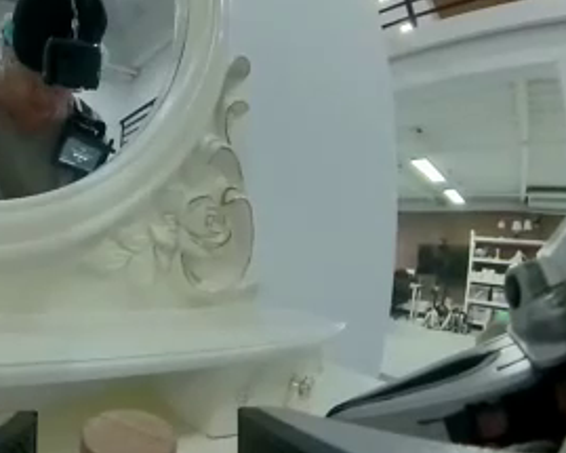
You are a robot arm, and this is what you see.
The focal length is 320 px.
The vector from the surface at [304, 251] to the surface at [295, 116] has a length of 219 mm.
Measured from the camera, the surface at [295, 116] is 539 mm away.
Of the surface at [167, 53] and the surface at [270, 296], the one with the larger depth is the surface at [270, 296].
From the viewpoint of this photo, the surface at [165, 293] is 316 mm away.
Going straight from the surface at [270, 296] to the surface at [99, 397] covers 291 mm.
From the lens, the surface at [304, 251] is about 554 mm away.
The depth of the surface at [99, 397] is 220 mm.
